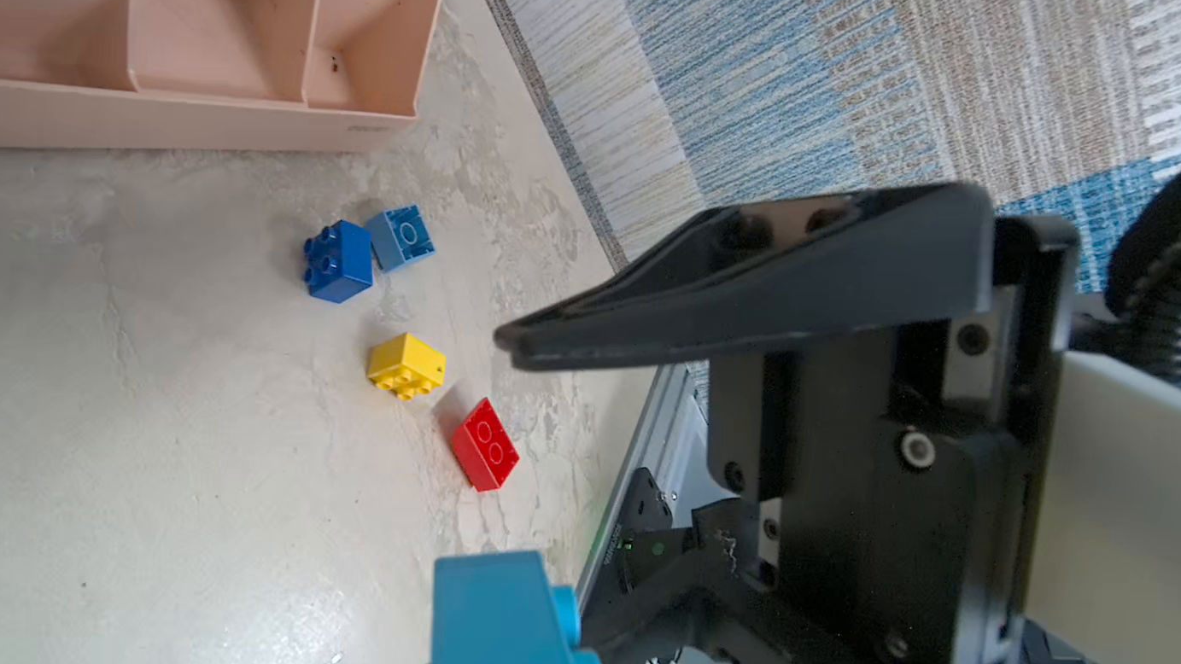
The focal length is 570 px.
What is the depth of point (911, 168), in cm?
51.6
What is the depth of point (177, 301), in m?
0.257
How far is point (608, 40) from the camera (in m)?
0.578
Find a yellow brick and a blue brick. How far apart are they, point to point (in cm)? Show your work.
Yellow brick: at (405, 365), depth ≈ 31.9 cm
Blue brick: at (336, 251), depth ≈ 30.2 cm
Gap in the image plane ≈ 6.5 cm
Depth gap = 31.9 − 30.2 = 1.7 cm
Total distance = √(gap in the image plane² + depth gap²) = √(6.5² + 1.7²) = 6.7 cm
